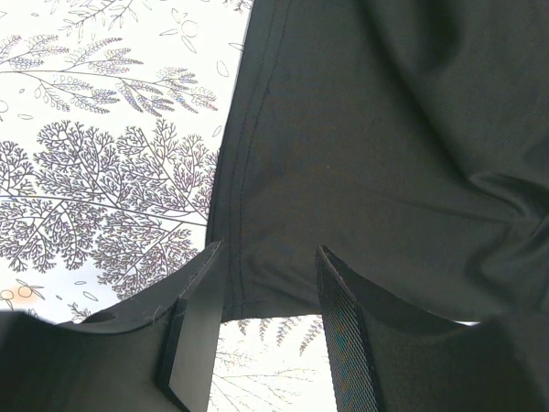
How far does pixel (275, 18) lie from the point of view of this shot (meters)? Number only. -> 0.184
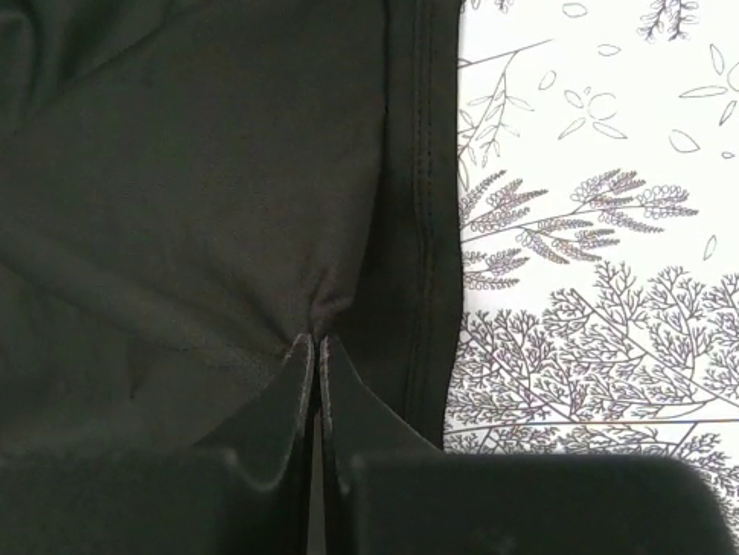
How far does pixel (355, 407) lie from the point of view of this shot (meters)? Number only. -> 0.098
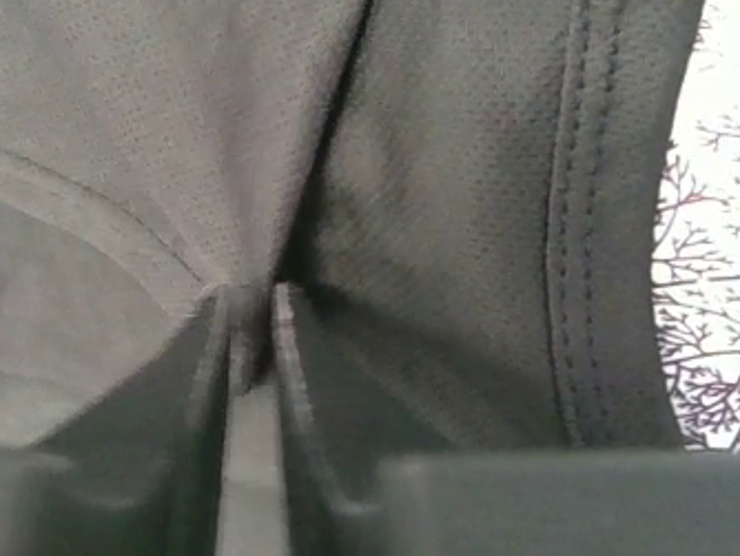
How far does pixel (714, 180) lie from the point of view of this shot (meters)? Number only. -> 0.119
